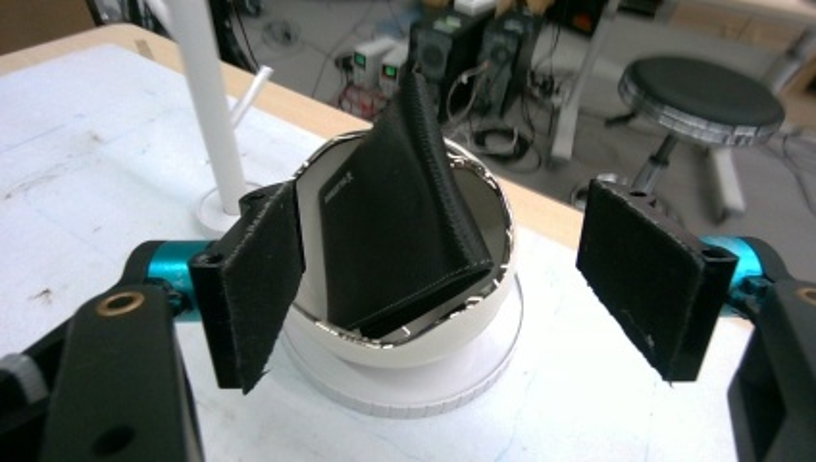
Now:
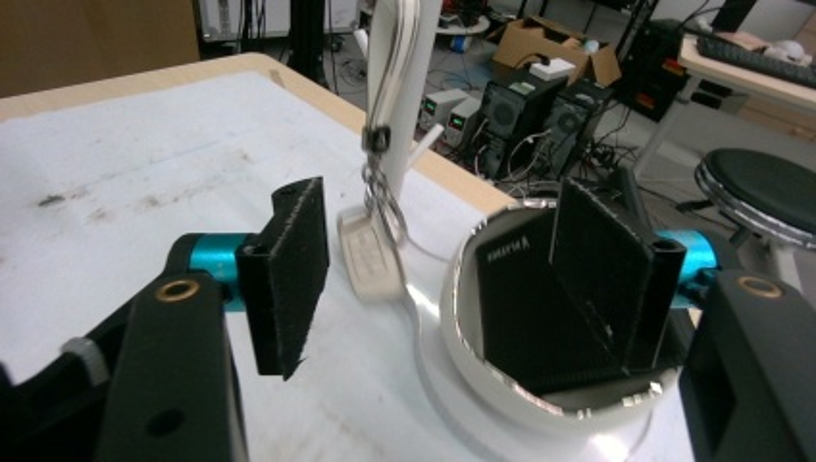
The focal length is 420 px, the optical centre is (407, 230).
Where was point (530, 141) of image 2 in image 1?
[464, 81]
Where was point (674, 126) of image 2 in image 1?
[605, 43]
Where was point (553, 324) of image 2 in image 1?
[377, 259]
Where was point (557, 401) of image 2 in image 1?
[387, 338]
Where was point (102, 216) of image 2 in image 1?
out of view
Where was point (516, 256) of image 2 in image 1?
[344, 192]
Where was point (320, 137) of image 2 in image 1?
[186, 105]
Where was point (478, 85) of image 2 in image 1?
[407, 31]
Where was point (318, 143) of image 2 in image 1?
[183, 111]
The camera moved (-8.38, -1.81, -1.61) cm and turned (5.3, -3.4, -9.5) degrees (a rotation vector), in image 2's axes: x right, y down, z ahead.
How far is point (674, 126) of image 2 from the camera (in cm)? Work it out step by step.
Same point in image 1: (605, 43)
Lens distortion: small
Corrected for the turn = (605, 43) rotated by (-5.3, 3.4, 9.5) degrees = (654, 119)
Parallax in x = 654 - 674 = -20 px
Pixels from centre = 654 - 407 = 247 px
Depth = (focal length * move right - pixels from centre * move ahead) / parallax = (420 * (-8.38) - 247 * (-1.61)) / (-20) = (-3519.6 - (-397.67)) / (-20) = -3121.93 / (-20) = 156.1 cm
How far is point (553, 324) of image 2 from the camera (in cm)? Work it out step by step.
Same point in image 1: (377, 259)
Lens distortion: small
Corrected for the turn = (377, 259) rotated by (-5.3, 3.4, 9.5) degrees = (394, 295)
Parallax in x = 394 - 553 = -159 px
Pixels from centre = 394 - 407 = -13 px
Depth = (focal length * move right - pixels from centre * move ahead) / parallax = (420 * (-8.38) - (-13) * (-1.61)) / (-159) = (-3519.6 - 20.93) / (-159) = -3540.53 / (-159) = 22.3 cm
